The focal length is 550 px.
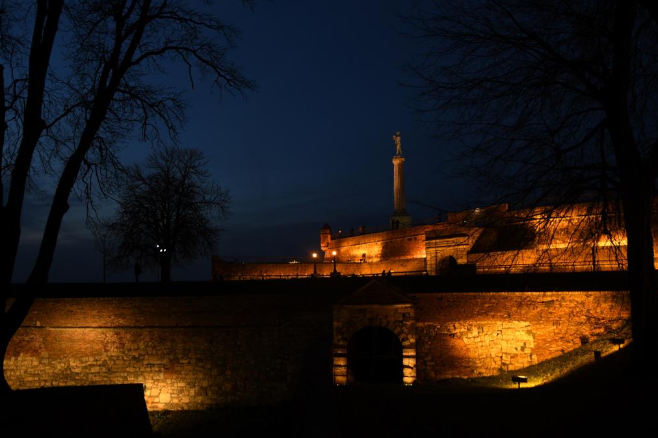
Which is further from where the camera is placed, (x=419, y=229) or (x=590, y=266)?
(x=419, y=229)

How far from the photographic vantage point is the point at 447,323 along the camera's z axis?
16663 mm

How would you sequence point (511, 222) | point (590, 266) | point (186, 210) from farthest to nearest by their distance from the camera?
point (186, 210)
point (590, 266)
point (511, 222)

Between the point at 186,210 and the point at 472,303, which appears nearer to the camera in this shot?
the point at 472,303

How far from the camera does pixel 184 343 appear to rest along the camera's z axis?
716 inches

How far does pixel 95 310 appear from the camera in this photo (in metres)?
18.7

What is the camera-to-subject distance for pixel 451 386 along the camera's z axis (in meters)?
13.9

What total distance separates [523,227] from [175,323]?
12711mm

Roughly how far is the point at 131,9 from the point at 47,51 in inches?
72.2

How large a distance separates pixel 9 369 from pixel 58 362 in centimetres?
191

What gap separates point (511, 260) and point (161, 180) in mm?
19654

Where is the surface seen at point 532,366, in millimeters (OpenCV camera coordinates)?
(5680, 4120, 15769)

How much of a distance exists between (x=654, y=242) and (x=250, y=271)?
20055 mm

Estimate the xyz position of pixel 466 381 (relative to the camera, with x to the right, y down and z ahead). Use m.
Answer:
(3.80, 4.52, 15.54)

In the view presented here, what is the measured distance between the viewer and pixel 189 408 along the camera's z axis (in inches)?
701

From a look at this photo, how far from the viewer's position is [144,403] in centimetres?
1065

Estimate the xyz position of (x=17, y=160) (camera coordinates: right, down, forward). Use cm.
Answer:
(-510, -96, 876)

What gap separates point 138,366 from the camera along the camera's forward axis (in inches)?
718

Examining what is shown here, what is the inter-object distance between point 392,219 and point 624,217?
35.8m

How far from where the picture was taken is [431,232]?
3236 centimetres

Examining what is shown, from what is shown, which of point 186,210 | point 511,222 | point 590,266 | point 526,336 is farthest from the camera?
point 186,210

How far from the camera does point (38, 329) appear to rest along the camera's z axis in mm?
18756

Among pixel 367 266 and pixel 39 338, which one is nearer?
pixel 39 338
